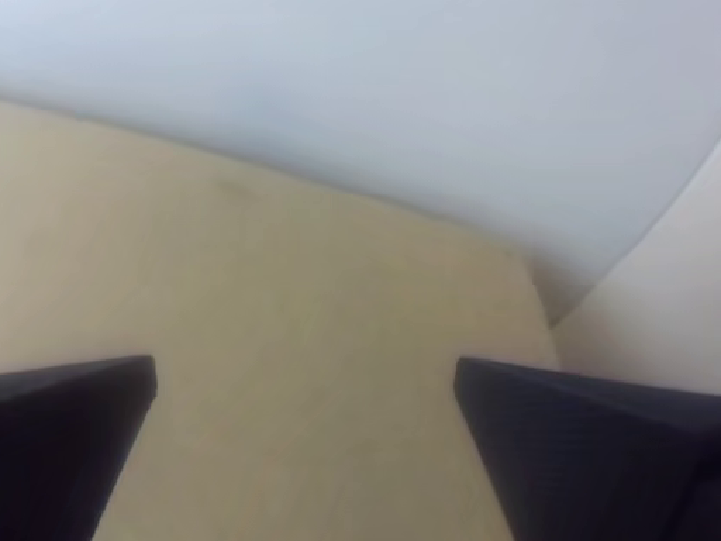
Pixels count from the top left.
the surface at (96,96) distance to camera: 468 mm
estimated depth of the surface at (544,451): 76 mm
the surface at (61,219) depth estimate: 297 mm
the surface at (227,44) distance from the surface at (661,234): 686 mm
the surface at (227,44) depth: 442 mm
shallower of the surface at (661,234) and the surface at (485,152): the surface at (485,152)
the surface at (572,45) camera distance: 454 mm
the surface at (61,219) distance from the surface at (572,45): 521 mm
